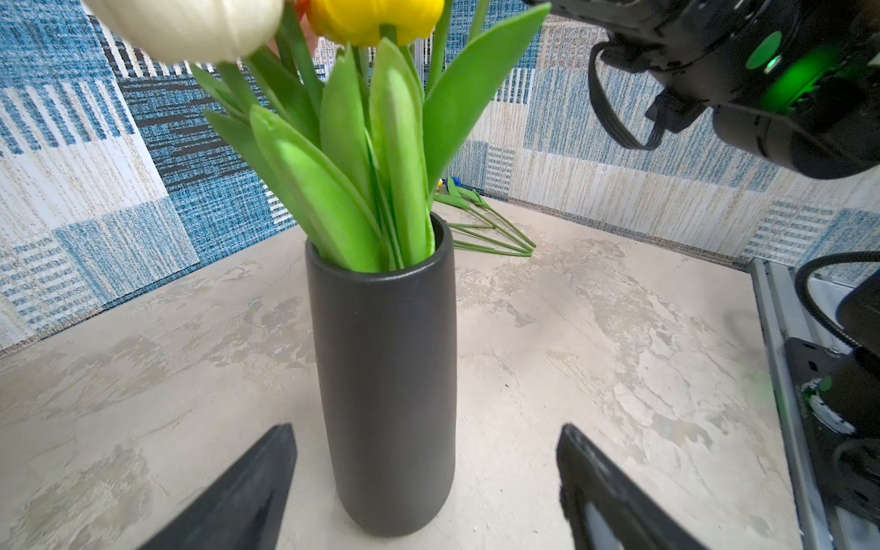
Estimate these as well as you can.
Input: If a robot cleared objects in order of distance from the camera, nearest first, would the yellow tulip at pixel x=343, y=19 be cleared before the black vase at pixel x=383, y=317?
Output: Yes
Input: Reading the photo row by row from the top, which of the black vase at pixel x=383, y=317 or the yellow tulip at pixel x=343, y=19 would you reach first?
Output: The yellow tulip
